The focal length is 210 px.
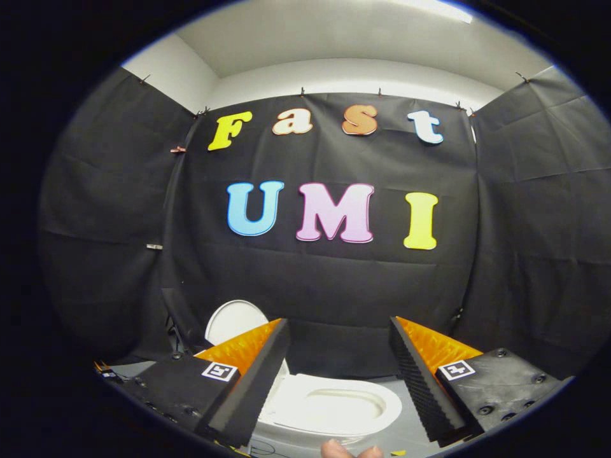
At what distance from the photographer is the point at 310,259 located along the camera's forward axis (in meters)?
0.998

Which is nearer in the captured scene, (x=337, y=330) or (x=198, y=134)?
(x=337, y=330)

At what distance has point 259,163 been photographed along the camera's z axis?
1.081 metres

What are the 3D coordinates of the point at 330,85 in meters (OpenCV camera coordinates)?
(0.105, -1.098, 1.029)

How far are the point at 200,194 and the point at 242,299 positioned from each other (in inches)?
30.40

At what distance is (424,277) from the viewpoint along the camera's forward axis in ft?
2.820

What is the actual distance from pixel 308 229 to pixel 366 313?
57.3cm

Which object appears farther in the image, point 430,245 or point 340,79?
point 340,79

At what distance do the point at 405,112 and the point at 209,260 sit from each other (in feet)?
5.014

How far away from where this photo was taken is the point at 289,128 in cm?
105.3

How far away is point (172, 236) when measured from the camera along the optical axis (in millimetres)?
1187

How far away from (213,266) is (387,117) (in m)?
1.412

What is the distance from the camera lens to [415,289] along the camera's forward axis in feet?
2.845

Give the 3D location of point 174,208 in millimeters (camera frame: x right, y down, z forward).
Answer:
(-907, -155, 1181)

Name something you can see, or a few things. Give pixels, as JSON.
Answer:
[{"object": "bright strip light", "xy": [438, 7]}, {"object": "white wall", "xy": [343, 76]}]

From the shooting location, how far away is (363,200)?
3.103 feet

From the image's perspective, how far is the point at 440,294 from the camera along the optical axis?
2.729 ft

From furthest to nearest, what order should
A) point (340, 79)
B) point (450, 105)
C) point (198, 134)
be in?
point (198, 134) > point (340, 79) > point (450, 105)
